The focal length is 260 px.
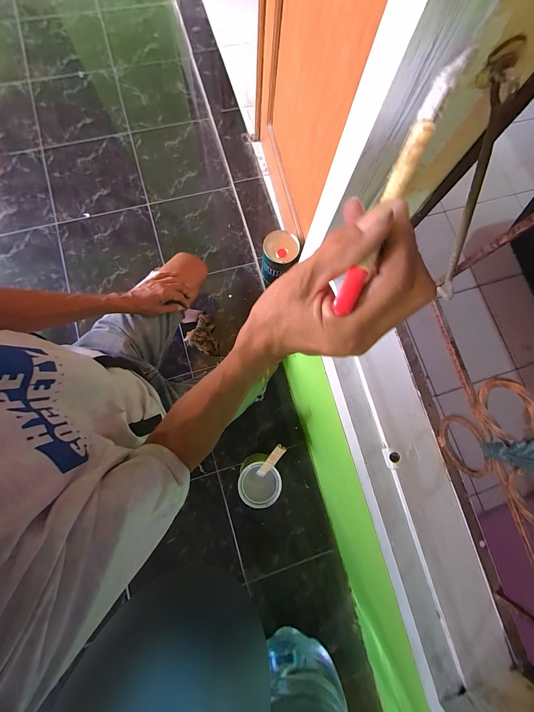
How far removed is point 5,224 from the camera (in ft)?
2.848

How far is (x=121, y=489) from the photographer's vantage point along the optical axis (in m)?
0.248

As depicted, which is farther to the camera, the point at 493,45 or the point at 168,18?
the point at 168,18

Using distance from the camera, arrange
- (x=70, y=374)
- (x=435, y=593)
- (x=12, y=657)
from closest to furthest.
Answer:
(x=12, y=657) → (x=70, y=374) → (x=435, y=593)

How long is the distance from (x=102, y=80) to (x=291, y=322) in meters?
1.451

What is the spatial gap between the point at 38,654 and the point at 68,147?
4.327ft

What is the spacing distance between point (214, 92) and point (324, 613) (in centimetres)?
174.6

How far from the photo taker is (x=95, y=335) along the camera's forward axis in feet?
1.835

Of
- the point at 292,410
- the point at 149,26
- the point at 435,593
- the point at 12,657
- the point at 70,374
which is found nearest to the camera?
the point at 12,657

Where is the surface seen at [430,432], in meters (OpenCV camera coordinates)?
(0.247, 0.115, 0.400)

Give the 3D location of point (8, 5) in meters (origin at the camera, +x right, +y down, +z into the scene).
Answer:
(-1.021, -1.381, 1.045)

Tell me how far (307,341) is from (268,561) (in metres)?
0.728

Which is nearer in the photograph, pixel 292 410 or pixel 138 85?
pixel 292 410

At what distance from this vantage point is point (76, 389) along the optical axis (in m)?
0.339

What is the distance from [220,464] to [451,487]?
563 mm

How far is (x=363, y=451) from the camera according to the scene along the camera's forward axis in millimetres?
400

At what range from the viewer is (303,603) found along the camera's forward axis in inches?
28.89

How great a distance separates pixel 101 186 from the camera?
0.907 meters

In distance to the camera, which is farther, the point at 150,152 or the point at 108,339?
the point at 150,152

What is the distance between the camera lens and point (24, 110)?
95.6 cm

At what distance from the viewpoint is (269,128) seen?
0.823 metres

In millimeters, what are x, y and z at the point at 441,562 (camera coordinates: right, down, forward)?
(242, 286, 368)

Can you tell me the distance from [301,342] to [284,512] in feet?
2.323
